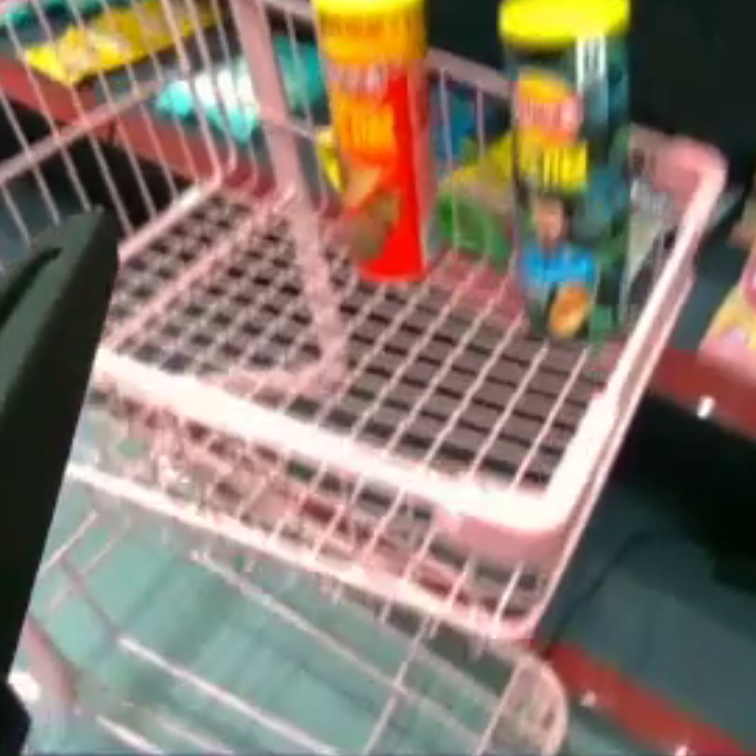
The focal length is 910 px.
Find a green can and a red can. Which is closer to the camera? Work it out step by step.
Green can: at (567, 143), depth ≈ 50.2 cm
Red can: at (375, 118), depth ≈ 56.8 cm
Compare the depths: 50.2 < 56.8
Answer: green can
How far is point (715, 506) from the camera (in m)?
1.081
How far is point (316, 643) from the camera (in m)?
1.033
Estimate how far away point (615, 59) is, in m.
0.484
